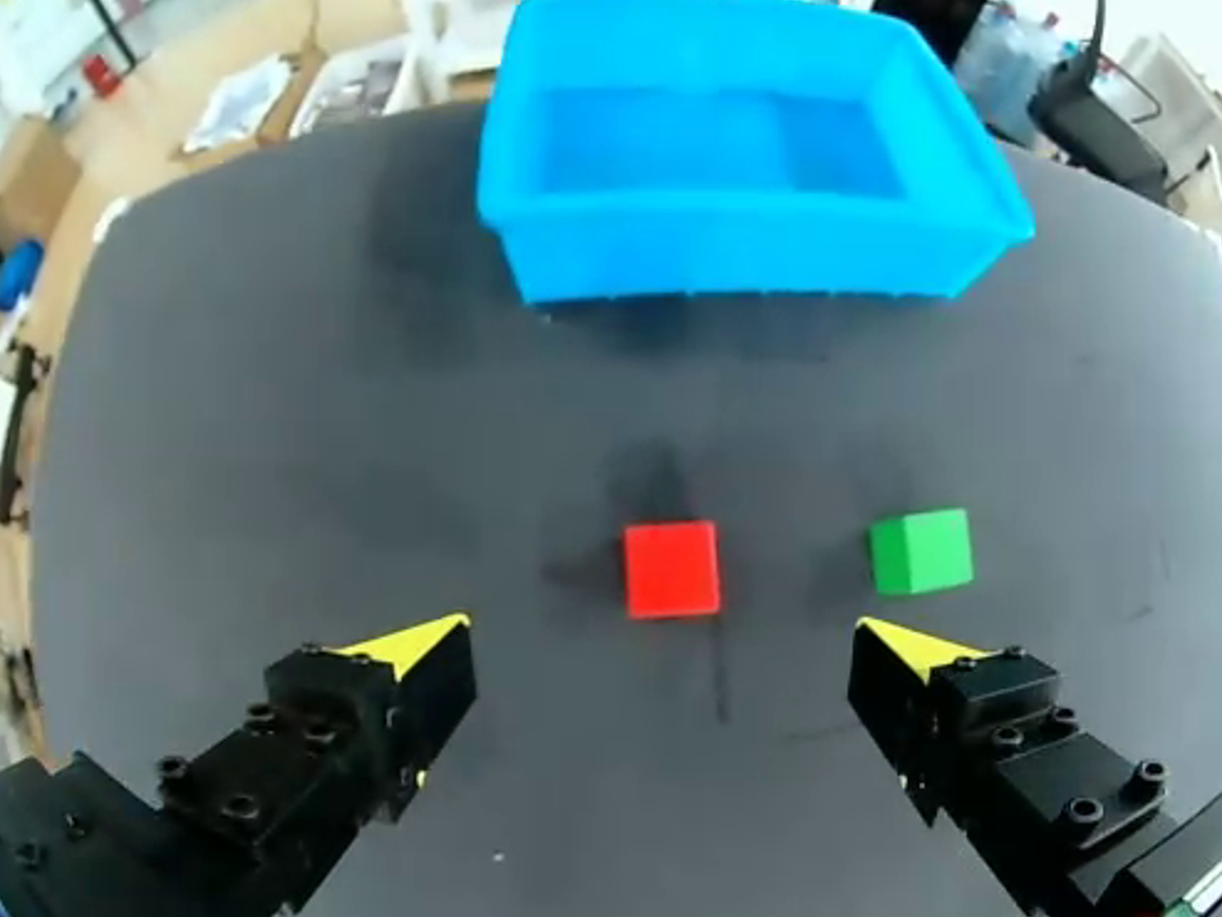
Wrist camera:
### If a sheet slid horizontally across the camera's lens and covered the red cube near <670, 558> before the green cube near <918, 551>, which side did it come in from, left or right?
Left

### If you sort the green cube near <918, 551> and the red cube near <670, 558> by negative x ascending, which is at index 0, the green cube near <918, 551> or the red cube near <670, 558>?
The green cube

